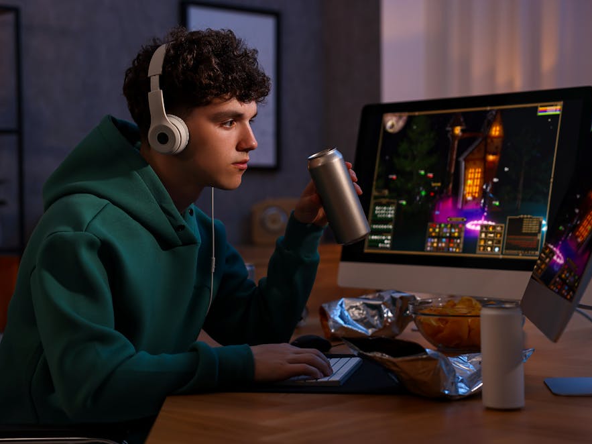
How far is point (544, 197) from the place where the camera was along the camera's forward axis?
4.76 feet

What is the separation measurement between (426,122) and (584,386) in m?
0.76

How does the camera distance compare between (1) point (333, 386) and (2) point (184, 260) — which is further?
(2) point (184, 260)

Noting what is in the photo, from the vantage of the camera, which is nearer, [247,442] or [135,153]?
[247,442]

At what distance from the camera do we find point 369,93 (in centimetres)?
386

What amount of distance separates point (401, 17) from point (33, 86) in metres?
1.66

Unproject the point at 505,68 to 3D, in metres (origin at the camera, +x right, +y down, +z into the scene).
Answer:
(0.81, -0.59, 3.03)

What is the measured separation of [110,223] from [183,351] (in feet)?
1.01

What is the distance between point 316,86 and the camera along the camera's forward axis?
13.6 ft

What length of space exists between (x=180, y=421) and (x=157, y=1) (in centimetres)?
316

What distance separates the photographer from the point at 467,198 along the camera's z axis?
153 cm

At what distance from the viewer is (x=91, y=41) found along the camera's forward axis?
3.56 metres

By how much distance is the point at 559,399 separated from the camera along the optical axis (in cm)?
96

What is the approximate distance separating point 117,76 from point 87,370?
2.86m

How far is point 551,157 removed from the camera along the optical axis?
146cm

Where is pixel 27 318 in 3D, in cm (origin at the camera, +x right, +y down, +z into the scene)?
(-38, 14, 111)

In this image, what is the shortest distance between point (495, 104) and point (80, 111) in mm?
2422

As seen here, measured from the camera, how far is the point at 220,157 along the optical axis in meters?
1.20

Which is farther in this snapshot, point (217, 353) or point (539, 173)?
point (539, 173)

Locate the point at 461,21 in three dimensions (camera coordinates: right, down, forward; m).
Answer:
(0.68, -0.82, 3.24)

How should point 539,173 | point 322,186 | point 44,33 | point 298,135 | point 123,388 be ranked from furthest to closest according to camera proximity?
point 298,135
point 44,33
point 539,173
point 322,186
point 123,388

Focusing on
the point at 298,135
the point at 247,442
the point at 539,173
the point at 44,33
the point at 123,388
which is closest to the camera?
the point at 247,442

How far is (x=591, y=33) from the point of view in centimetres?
264
